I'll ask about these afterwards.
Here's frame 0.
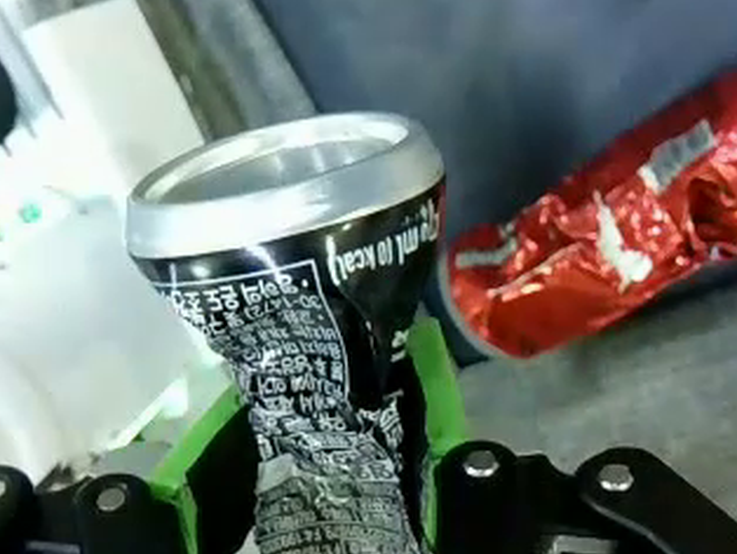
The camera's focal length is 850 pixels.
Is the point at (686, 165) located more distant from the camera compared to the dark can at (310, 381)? yes
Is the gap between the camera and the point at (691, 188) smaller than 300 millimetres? yes
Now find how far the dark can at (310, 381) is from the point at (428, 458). approximately 21 millimetres
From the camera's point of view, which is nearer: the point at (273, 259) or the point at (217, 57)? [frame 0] the point at (273, 259)
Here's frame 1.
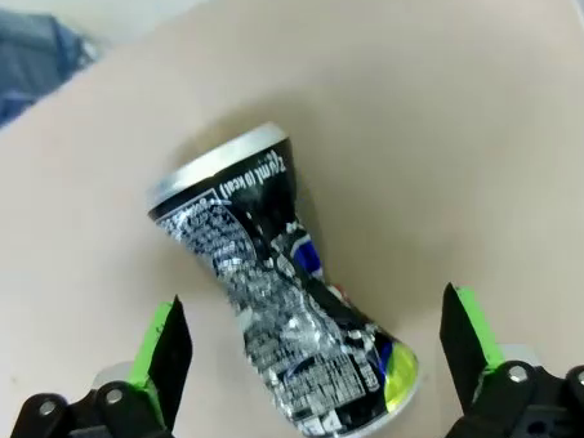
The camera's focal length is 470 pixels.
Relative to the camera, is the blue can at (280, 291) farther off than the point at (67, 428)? yes
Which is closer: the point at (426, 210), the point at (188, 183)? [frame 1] the point at (188, 183)
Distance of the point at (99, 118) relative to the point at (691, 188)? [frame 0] approximately 187 millimetres
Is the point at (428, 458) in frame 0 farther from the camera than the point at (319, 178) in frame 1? no
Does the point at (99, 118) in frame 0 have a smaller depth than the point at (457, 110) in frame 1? no
